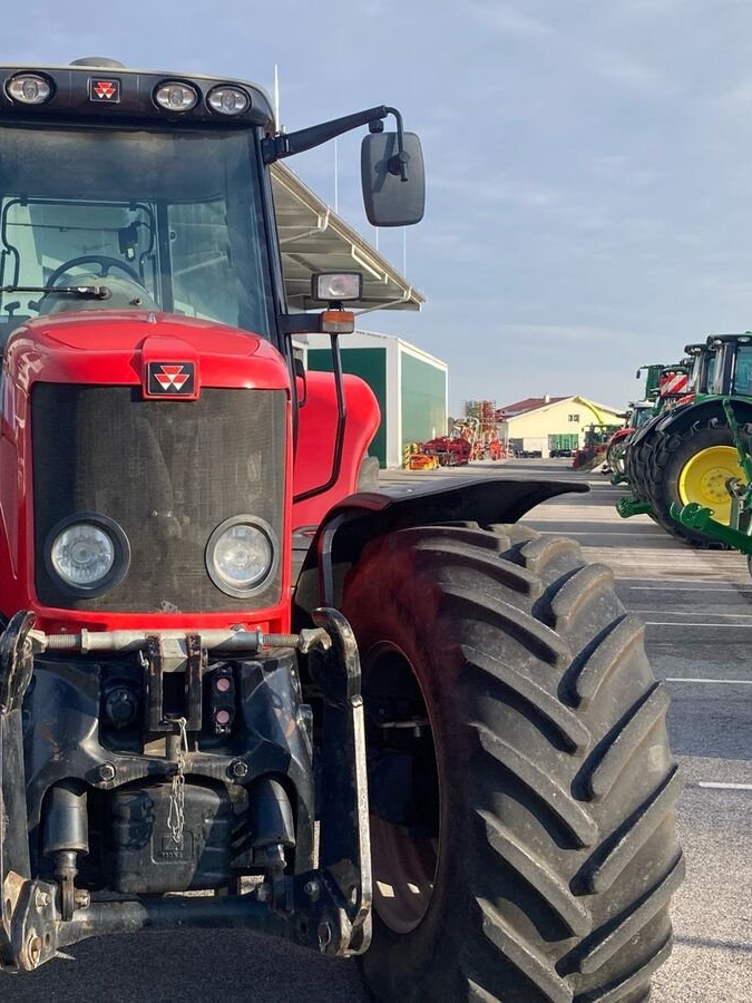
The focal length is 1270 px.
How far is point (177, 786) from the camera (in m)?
2.62
